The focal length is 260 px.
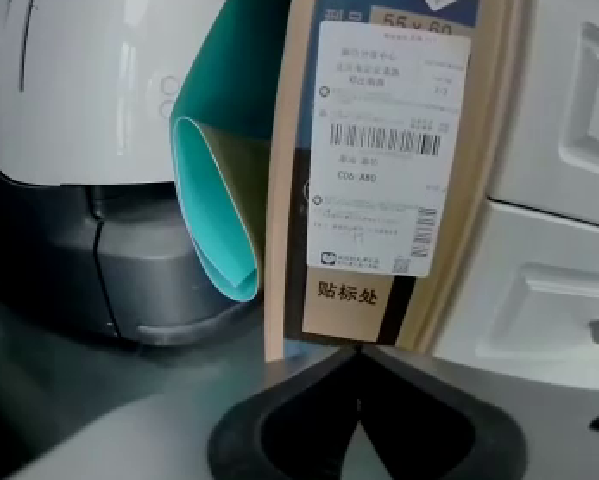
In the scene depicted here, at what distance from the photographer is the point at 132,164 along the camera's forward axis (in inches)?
10.19

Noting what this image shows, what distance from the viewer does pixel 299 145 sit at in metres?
0.17

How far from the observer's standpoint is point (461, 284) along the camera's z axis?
0.21 metres

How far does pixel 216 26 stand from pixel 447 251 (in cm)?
25.4

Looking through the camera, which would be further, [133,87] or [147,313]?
[147,313]

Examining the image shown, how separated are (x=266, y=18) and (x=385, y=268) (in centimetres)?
24.5

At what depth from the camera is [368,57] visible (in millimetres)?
141

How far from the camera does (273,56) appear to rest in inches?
9.30

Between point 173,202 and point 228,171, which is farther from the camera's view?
point 173,202

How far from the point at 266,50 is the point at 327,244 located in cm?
19.9

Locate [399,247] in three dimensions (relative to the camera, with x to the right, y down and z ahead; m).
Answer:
(0.076, 0.007, 0.189)

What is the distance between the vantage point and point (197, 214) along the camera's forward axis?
0.22 m

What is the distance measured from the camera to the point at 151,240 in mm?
283

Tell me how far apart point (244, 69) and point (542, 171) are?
0.28 m

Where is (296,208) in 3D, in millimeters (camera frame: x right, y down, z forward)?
(-3, -24, 195)

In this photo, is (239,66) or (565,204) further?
(239,66)

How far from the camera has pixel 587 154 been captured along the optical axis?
0.421 ft

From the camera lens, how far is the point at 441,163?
0.16 m

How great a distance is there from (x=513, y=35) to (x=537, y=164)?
0.11 m

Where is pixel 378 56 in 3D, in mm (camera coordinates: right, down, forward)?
(46, -118, 138)

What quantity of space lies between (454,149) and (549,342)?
26.5 centimetres
